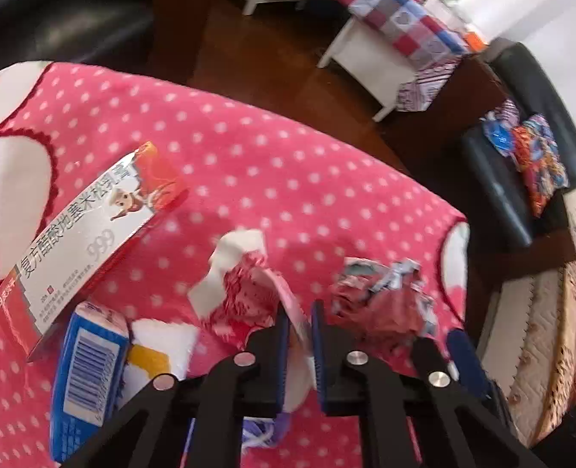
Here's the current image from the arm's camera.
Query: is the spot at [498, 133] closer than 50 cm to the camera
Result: nope
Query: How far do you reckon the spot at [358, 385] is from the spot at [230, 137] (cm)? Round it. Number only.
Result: 15
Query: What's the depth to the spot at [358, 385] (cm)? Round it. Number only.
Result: 7
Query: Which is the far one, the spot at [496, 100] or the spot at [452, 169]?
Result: spot at [452, 169]
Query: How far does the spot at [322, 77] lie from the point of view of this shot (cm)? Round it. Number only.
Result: 103
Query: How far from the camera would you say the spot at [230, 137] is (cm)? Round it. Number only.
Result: 16
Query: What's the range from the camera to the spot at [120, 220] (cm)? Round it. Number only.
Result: 11
